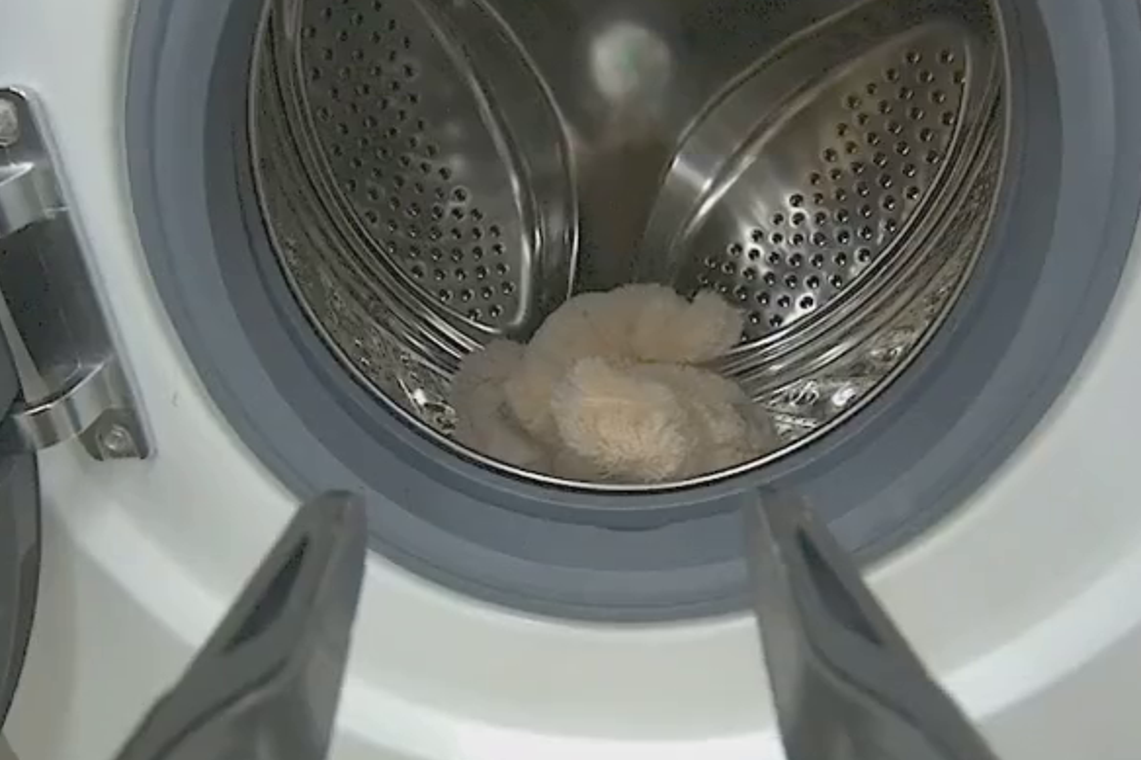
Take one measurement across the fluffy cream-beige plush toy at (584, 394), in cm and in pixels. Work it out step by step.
True size ≈ 14.0 cm
Opposite edges: (457, 418), (716, 371)
Size in pixels = √((716 - 457)² + (418 - 371)²) = 263 px
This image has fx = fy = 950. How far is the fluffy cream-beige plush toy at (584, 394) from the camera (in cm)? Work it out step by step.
Depth = focal length × true size / size in pixels = 950 × 14.0 / 263 = 50.6 cm
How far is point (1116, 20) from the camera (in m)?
0.277
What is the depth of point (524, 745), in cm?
44.0
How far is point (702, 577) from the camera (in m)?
0.394
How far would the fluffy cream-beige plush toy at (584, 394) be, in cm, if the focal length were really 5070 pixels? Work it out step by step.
Depth = focal length × true size / size in pixels = 5070 × 14.0 / 263 = 269.9 cm
